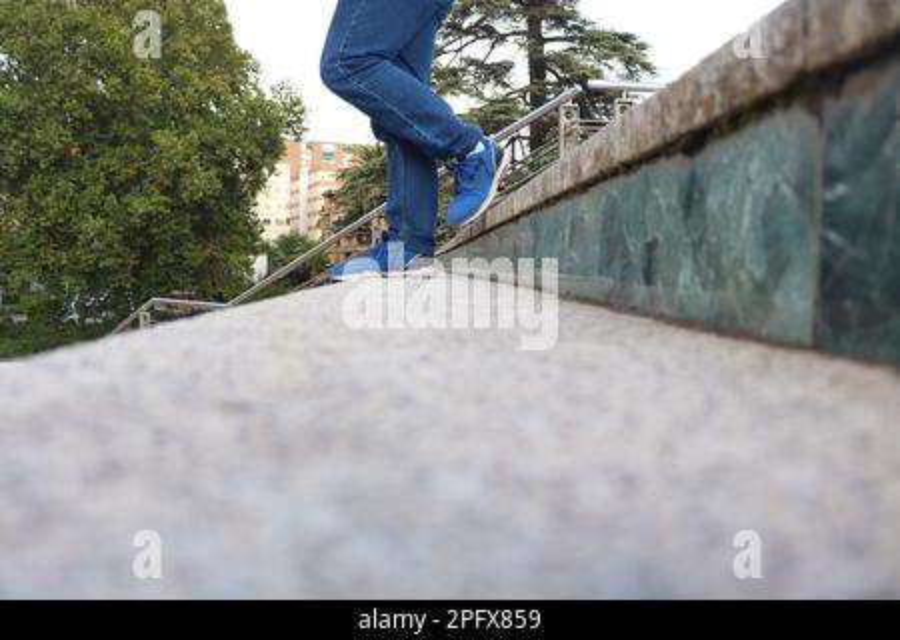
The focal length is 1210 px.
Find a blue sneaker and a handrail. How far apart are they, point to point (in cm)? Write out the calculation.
Blue sneaker: at (381, 263), depth ≈ 339.0 cm
Handrail: at (383, 209), depth ≈ 474.5 cm
Gap in the image plane ≈ 28.4 cm
Depth gap = 474.5 − 339.0 = 135.5 cm
Distance = √(gap in the image plane² + depth gap²) = √(28.4² + 135.5²) = 138.4 cm
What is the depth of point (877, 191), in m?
2.10
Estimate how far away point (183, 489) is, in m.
1.93
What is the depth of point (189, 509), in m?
1.90
